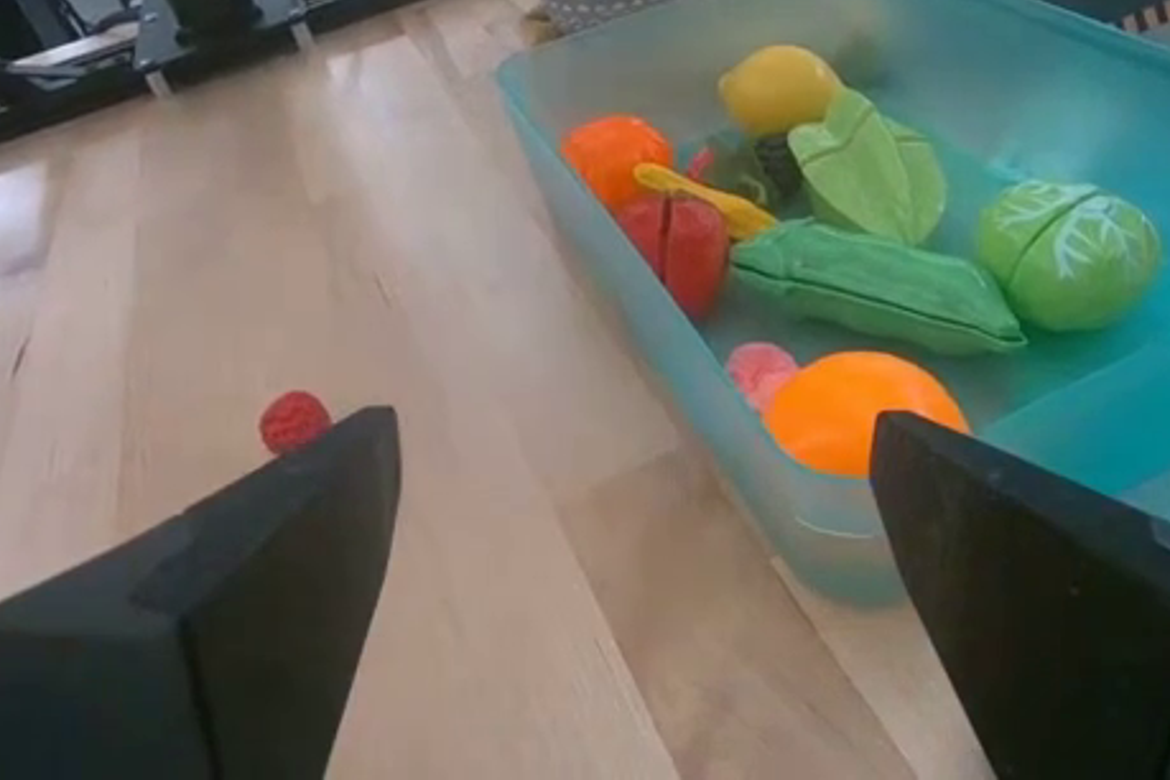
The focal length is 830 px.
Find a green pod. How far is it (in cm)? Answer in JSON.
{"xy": [857, 281], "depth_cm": 27.0}
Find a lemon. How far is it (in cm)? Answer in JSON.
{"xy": [778, 90], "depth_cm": 35.6}
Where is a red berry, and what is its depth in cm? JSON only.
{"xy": [296, 411], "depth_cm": 28.8}
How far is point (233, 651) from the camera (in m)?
0.063
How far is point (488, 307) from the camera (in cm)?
34.2
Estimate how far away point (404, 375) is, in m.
0.321
